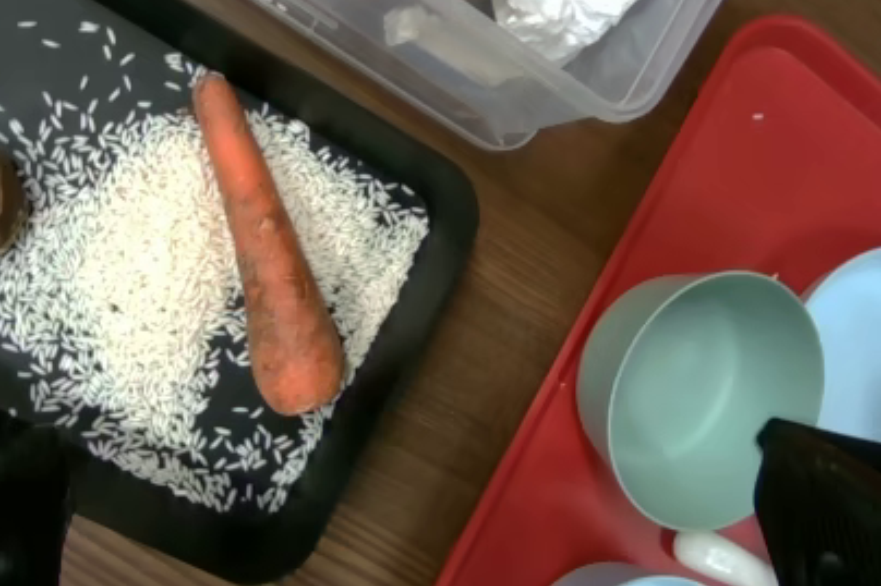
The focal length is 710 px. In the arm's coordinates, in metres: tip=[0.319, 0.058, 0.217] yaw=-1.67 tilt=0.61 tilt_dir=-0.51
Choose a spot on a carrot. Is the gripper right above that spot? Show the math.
Carrot: pixel (295, 343)
Spot straight below the gripper: (284, 343)
Offset right in the picture ≈ 0.005 m
Offset up in the picture ≈ 0.000 m
Picture right, in the arm's axes = (cos(yaw), sin(yaw)) = (cos(-1.67), sin(-1.67)) = (-0.099, -0.995)
Picture up, in the arm's axes = (-sin(yaw), cos(yaw)) = (0.995, -0.099)
Move = offset right * picture right + offset up * picture up = 0.005 * (-0.099, -0.995) + 0.000 * (0.995, -0.099) = (0.000, -0.005) m
Target = tip + move = (0.319, 0.058) + (0.000, -0.005) = (0.319, 0.053) m
Distance to move = sqrt(0.000^2 + (-0.005)^2) = 0.005 m
Lined up (within 0.02 m)? 0.005 < 0.02, so yes
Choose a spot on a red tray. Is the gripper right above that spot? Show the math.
Red tray: pixel (807, 177)
Spot straight below the gripper: (284, 343)
Offset right in the picture ≈ 0.294 m
Offset up in the picture ≈ 0.086 m
Picture right, in the arm's axes = (cos(yaw), sin(yaw)) = (cos(-1.67), sin(-1.67)) = (-0.099, -0.995)
Picture up, in the arm's axes = (-sin(yaw), cos(yaw)) = (0.995, -0.099)
Move = offset right * picture right + offset up * picture up = 0.294 * (-0.099, -0.995) + 0.086 * (0.995, -0.099) = (0.056, -0.301) m
Target = tip + move = (0.319, 0.058) + (0.056, -0.301) = (0.375, -0.243) m
Distance to move = sqrt(0.056^2 + (-0.301)^2) = 0.306 m
Lined up (within 0.02 m)? 0.306 >= 0.02, so no
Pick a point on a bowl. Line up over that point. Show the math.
Bowl: pixel (703, 364)
Spot straight below the gripper: (284, 343)
Offset right in the picture ≈ 0.220 m
Offset up in the picture ≈ -0.017 m
Picture right, in the arm's axes = (cos(yaw), sin(yaw)) = (cos(-1.67), sin(-1.67)) = (-0.099, -0.995)
Picture up, in the arm's axes = (-sin(yaw), cos(yaw)) = (0.995, -0.099)
Move = offset right * picture right + offset up * picture up = 0.220 * (-0.099, -0.995) + (-0.017) * (0.995, -0.099) = (-0.039, -0.217) m
Target = tip + move = (0.319, 0.058) + (-0.039, -0.217) = (0.280, -0.159) m
Distance to move = sqrt((-0.039)^2 + (-0.217)^2) = 0.220 m
Already lined up (within 0.02 m)? 0.220 >= 0.02, so no
